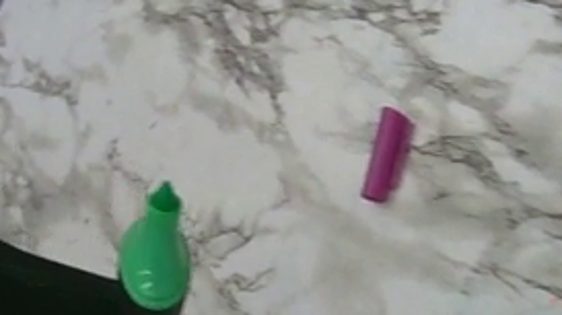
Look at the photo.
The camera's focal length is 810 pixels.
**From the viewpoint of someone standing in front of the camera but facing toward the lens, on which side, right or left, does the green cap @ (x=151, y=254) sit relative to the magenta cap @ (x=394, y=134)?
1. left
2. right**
2

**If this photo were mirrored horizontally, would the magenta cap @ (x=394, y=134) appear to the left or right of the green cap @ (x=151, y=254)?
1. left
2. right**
1

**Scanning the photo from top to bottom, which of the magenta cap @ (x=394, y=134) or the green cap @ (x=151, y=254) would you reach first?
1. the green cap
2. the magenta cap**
2

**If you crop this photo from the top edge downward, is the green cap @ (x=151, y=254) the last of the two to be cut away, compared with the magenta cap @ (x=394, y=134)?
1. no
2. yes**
2

